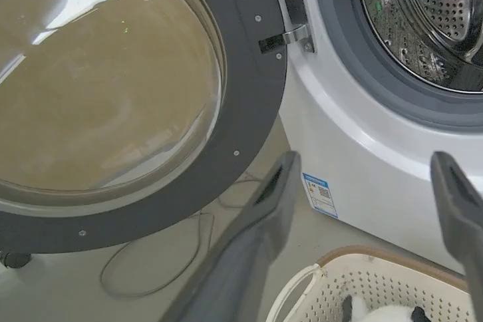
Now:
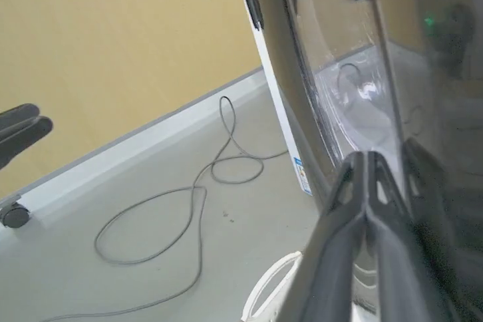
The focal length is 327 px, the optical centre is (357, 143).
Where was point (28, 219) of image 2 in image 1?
[29, 258]
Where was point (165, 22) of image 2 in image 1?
hidden
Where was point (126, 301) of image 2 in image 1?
out of view
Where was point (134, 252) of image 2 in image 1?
[142, 284]
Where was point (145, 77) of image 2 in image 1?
hidden
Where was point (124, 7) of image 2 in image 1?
hidden
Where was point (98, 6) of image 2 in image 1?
hidden
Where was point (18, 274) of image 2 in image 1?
[21, 315]
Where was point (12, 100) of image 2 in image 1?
hidden
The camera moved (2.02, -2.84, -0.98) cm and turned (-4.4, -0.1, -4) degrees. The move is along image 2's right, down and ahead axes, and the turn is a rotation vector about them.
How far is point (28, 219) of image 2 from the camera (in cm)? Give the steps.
In image 1: (29, 258)
Lens distortion: too large to triangulate
Depth by eye: about 83.8 cm
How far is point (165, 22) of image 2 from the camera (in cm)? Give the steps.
In image 1: hidden, so can't triangulate
Depth by eye: about 93.2 cm
